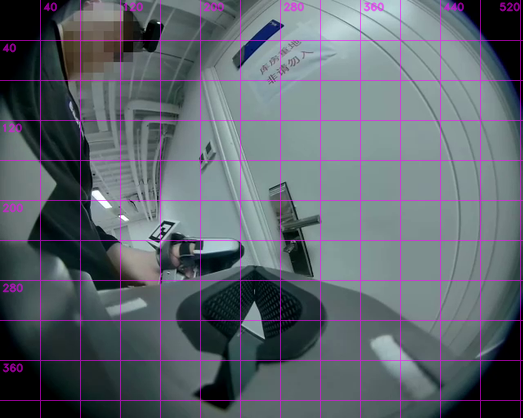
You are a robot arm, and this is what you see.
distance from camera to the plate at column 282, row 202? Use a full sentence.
By my estimate, the plate at column 282, row 202 is 0.398 meters from the camera.
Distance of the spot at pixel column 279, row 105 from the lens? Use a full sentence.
Along the camera's viewing axis, the spot at pixel column 279, row 105 is 0.332 meters out.
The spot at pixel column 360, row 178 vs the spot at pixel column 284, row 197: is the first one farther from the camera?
no
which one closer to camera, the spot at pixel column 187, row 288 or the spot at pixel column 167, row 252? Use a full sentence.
When the spot at pixel column 187, row 288 and the spot at pixel column 167, row 252 are compared by distance to the camera, the closer is the spot at pixel column 187, row 288.
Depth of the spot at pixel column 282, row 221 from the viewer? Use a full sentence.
In camera coordinates, the spot at pixel column 282, row 221 has a depth of 0.408 meters.
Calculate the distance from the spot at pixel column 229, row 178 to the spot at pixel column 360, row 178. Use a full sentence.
The spot at pixel column 360, row 178 lies at a distance from the spot at pixel column 229, row 178 of about 0.466 meters.
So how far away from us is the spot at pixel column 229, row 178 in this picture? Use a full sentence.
The spot at pixel column 229, row 178 appears at a camera distance of 0.522 meters.
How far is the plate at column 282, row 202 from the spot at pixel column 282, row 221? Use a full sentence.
The estimated distance from the spot at pixel column 282, row 221 to the plate at column 282, row 202 is 0.064 meters.
